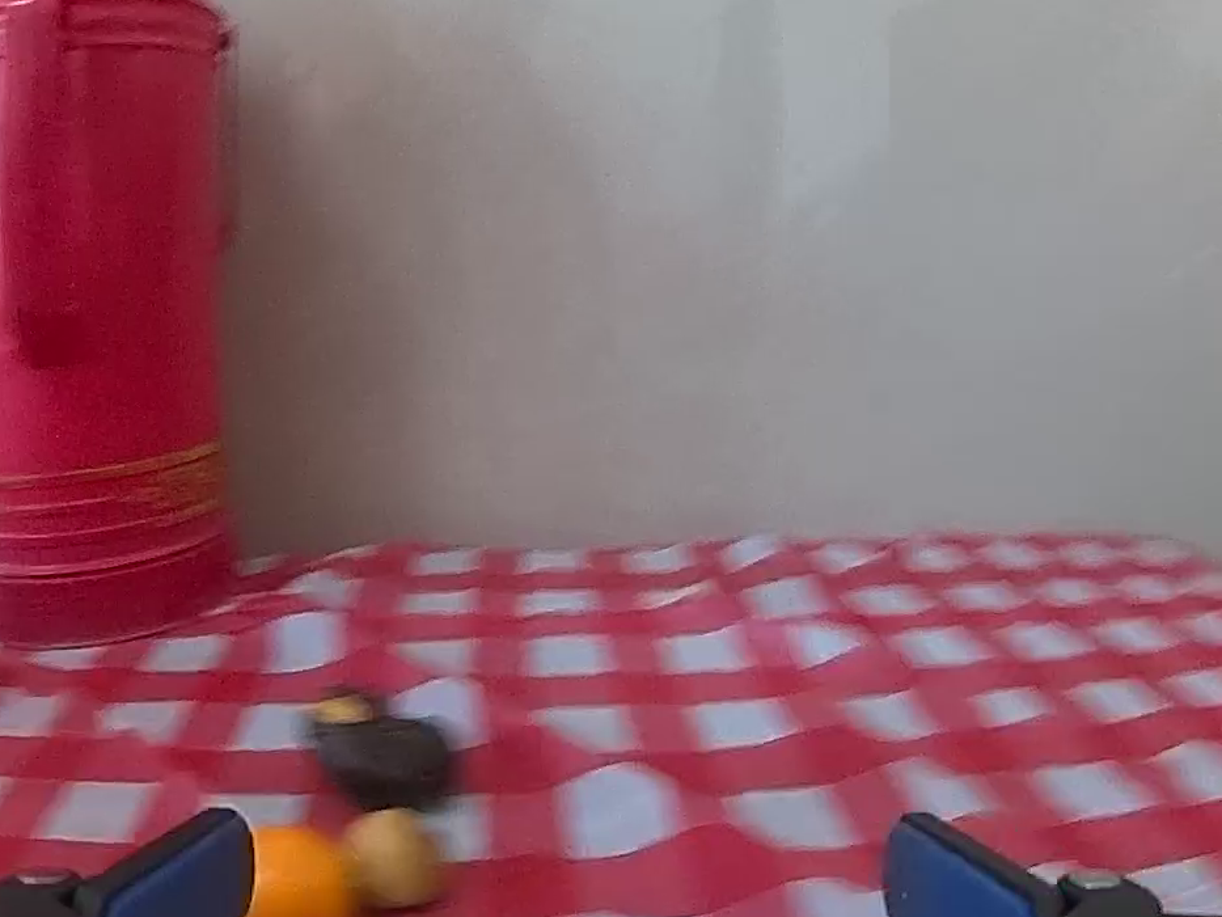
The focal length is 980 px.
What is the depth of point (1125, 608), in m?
0.453
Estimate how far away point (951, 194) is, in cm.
51.6
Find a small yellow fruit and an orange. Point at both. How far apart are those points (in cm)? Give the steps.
Small yellow fruit: pixel (396, 867), depth ≈ 23.2 cm
Orange: pixel (301, 909), depth ≈ 21.1 cm
Offset in the image plane ≈ 2.0 cm
Depth offset = 23.2 - 21.1 = 2.1 cm
Straight-line distance = √(offset in the image plane² + depth offset²) = √(2.0² + 2.1²) = 2.9 cm
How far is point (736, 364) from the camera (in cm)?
53.8
